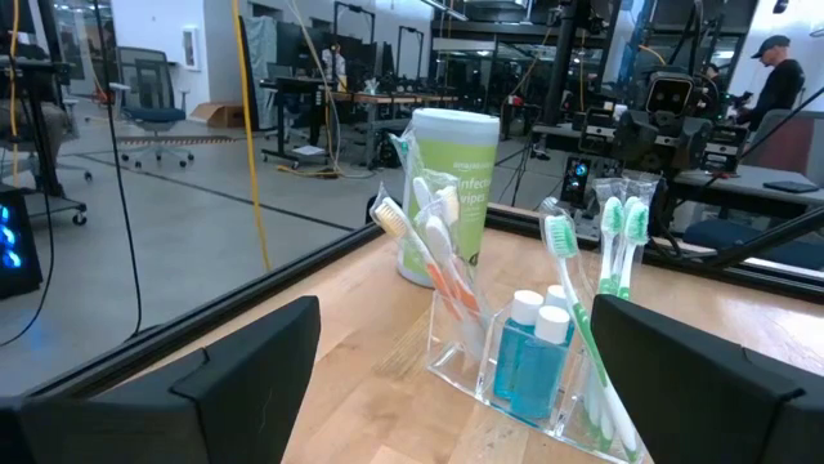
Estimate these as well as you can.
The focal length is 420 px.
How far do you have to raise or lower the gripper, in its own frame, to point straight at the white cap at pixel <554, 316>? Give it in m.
Down by 0.103 meters

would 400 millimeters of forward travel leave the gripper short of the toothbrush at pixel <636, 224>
No

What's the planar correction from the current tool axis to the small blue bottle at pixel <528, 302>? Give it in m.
Right by 0.076 meters; down by 0.102 meters

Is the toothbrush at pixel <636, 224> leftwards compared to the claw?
No

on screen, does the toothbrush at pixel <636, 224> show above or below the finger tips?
Above

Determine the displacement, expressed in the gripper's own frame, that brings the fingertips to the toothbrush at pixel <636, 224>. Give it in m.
Right by 0.152 meters; down by 0.041 meters; forward by 0.195 meters

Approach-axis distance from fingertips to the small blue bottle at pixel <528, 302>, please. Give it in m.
About 0.188 meters

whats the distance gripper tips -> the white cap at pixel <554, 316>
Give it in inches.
About 8.6 inches

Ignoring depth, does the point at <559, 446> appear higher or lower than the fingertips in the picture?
Lower

